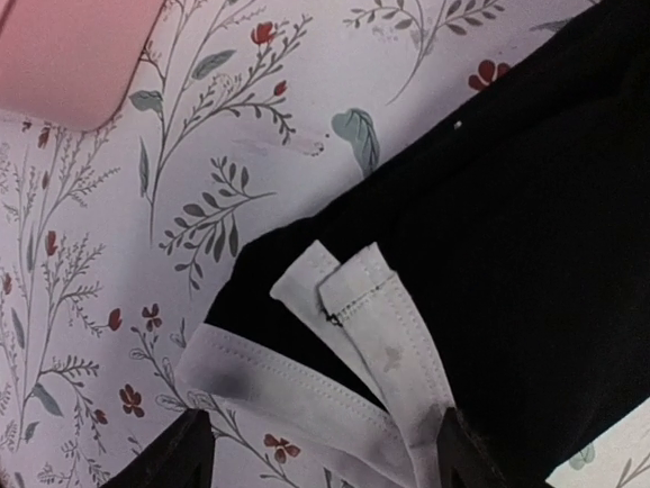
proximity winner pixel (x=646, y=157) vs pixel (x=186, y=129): Pixel (x=646, y=157)
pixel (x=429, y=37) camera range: 117 millimetres
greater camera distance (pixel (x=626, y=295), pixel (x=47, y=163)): Pixel (x=47, y=163)
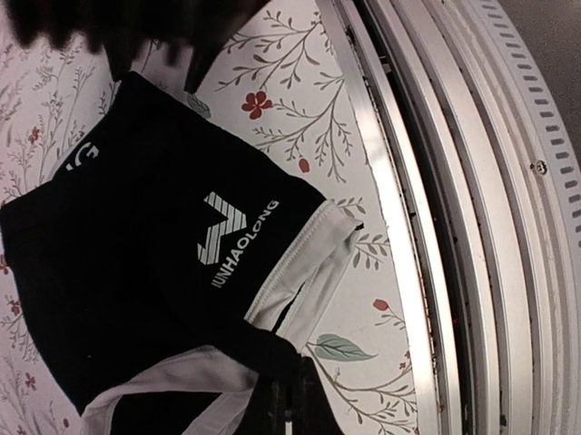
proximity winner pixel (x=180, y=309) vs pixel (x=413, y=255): Pixel (x=180, y=309)
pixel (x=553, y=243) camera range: 155 millimetres
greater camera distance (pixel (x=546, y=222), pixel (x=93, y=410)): Pixel (x=546, y=222)
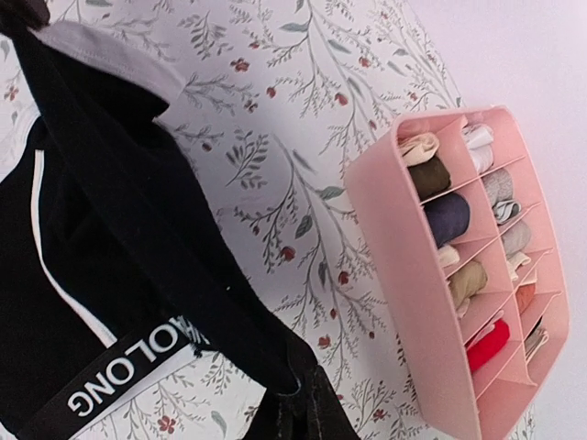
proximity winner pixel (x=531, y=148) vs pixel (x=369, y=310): Pixel (x=369, y=310)
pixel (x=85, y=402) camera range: 154 millimetres
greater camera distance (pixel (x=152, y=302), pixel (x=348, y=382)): Pixel (x=348, y=382)
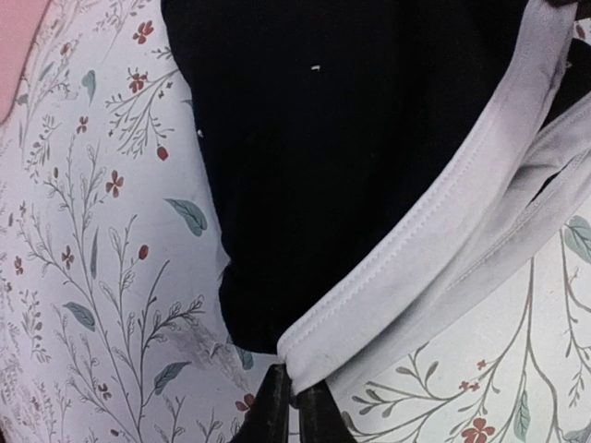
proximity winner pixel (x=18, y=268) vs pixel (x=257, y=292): Pixel (x=257, y=292)
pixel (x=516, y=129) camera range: 90 millimetres
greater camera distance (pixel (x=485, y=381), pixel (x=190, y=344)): Pixel (x=190, y=344)
